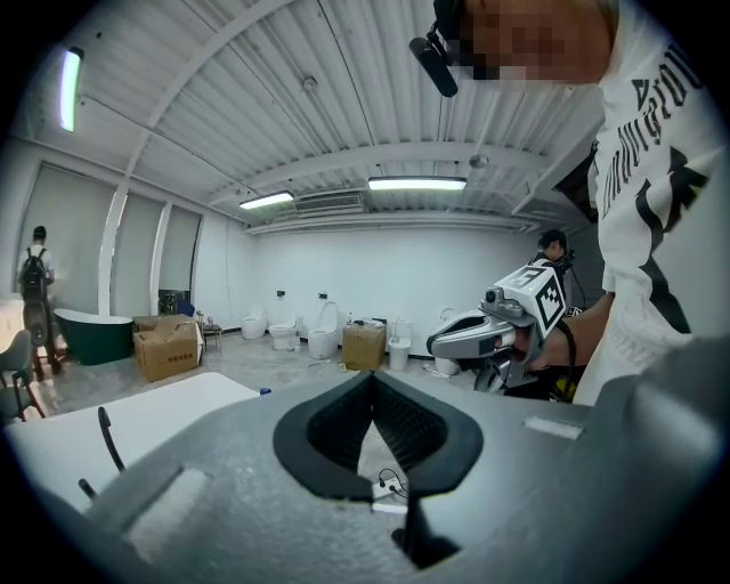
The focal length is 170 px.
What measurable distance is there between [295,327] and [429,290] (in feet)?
8.951

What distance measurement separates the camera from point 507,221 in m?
2.412

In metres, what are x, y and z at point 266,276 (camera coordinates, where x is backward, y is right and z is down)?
(-4.032, -2.523, -0.337)

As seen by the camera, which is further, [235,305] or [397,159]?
[235,305]

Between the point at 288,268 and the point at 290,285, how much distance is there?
16.60 inches

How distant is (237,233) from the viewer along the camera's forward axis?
3657 millimetres

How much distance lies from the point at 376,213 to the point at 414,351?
105.57 inches

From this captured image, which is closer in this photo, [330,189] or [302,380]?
[302,380]

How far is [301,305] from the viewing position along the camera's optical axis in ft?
12.352

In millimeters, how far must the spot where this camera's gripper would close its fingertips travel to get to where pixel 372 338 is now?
2510

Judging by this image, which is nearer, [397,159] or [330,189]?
[397,159]

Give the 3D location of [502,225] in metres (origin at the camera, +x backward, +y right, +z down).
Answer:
(-2.510, 2.445, -1.157)

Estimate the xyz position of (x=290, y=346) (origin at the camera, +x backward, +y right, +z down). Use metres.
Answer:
(-3.141, -1.477, 1.108)

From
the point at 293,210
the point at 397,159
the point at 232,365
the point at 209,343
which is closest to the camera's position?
the point at 397,159

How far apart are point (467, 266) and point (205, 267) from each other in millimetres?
5446

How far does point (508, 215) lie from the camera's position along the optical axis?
102.62 inches

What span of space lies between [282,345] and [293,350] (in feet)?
0.805

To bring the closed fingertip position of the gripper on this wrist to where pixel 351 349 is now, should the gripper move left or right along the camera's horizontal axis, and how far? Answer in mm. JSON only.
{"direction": "left", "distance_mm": 221}

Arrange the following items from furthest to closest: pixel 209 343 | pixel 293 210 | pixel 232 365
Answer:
pixel 293 210
pixel 209 343
pixel 232 365

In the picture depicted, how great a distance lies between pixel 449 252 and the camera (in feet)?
10.238

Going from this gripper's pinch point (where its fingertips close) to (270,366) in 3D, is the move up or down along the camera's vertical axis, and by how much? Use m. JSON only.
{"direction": "down", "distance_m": 1.115}

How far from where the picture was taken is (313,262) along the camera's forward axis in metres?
3.754

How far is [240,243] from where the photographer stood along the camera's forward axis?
3747 mm

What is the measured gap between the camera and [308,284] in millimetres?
3755

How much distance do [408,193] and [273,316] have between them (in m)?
3.987

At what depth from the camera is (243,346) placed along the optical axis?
2.869 m

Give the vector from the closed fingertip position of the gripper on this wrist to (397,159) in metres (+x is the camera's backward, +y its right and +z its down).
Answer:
(-1.550, 0.351, -1.532)
